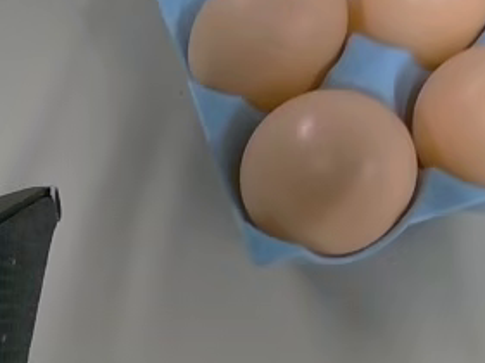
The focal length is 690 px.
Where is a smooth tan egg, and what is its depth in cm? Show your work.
Pixel: (328, 171)
Edges: (250, 140), (409, 199)
Size in pixels = sqrt((409 - 250)**2 + (199 - 140)**2) = 170 px
Actual size ~ 2.8 cm
Distance = focal length * actual size / size in pixels = 690 * 2.8 / 170 = 11.4 cm
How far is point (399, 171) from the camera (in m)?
0.110
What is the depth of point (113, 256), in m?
0.136
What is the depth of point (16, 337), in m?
0.085
